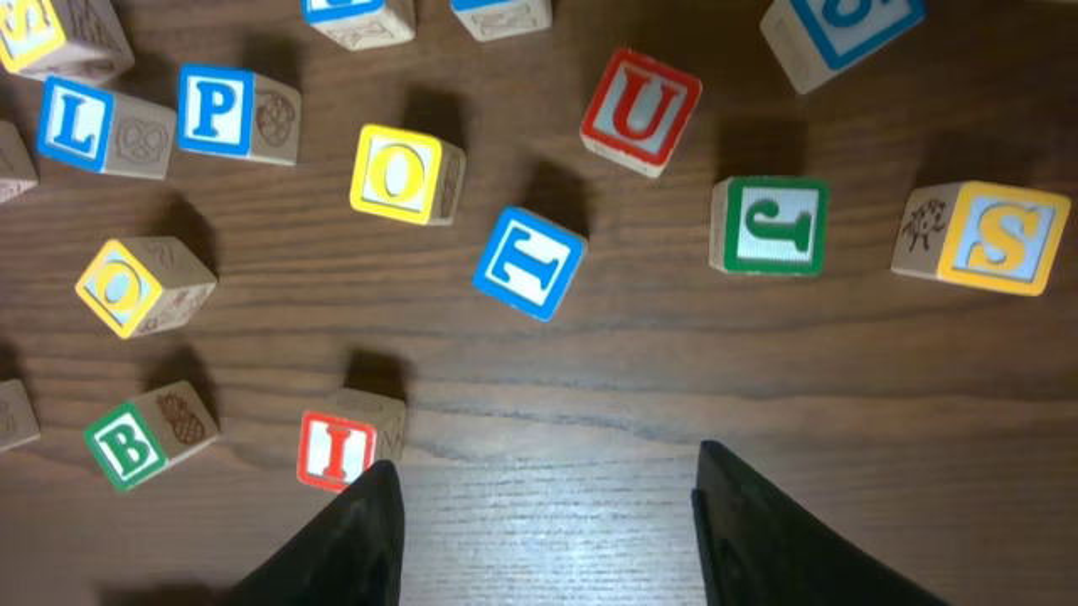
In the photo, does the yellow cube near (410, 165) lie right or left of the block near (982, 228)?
left
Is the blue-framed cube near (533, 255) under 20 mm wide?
no
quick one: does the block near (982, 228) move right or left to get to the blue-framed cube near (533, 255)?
left
